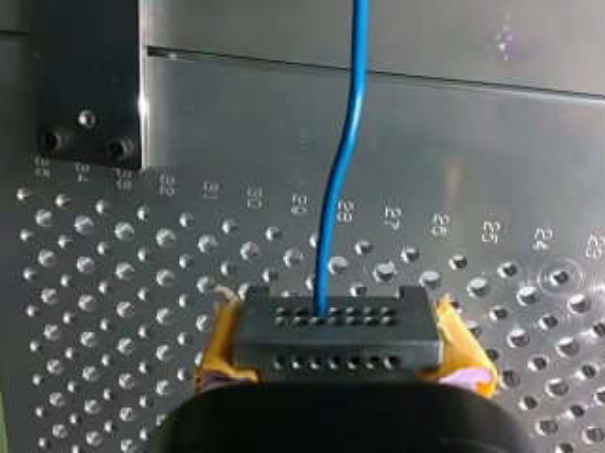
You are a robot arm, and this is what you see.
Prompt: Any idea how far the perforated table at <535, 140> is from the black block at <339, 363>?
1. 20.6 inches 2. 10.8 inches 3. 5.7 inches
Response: 3.

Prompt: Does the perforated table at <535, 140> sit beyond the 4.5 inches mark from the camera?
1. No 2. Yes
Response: 2.

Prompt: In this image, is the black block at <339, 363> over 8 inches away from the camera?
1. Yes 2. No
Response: 2.

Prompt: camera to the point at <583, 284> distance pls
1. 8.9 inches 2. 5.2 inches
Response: 1.

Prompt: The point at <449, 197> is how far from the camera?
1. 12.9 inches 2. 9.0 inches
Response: 2.

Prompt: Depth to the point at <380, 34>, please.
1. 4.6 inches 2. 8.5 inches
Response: 2.

